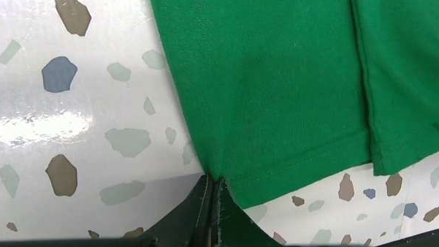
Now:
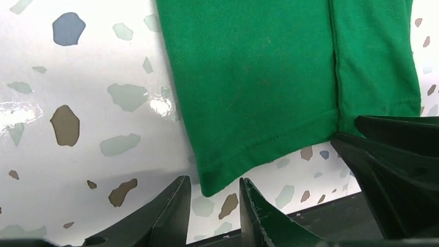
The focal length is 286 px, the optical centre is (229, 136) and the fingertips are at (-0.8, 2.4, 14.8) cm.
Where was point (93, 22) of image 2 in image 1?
[85, 65]
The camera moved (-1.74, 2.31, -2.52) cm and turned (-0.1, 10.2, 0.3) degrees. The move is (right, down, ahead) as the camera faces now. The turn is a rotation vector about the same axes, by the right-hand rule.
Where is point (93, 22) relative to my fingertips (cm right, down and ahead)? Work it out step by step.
In image 1: (85, 65)
Lens distortion: small
Without the rotation = (85, 65) rotated by (0.1, -10.2, -0.3) degrees = (14, 57)
Disparity in x = 14 - 93 = -79 px
Pixels from centre = 14 - 229 = -215 px
Depth = (focal length * move right - pixels from centre * move ahead) / disparity = (286 * (-1.74) - (-215) * (-2.52)) / (-79) = (-497.64 - 541.8) / (-79) = -1039.44 / (-79) = 13.2 cm
Right of the camera = (x - centre x) * depth / focal length = (93 - 229) * 13.2 / 286 = -6.3 cm
Down from the camera = (y - centre y) * depth / focal length = (22 - 136) * 13.2 / 286 = -5.3 cm
From the fingertips = (right, down, depth) - fingertips = (-6.3, -5.3, 13.2) - (-0.8, 2.4, 14.8) = (-5.5, -7.7, -1.6) cm
Between the fingers? no
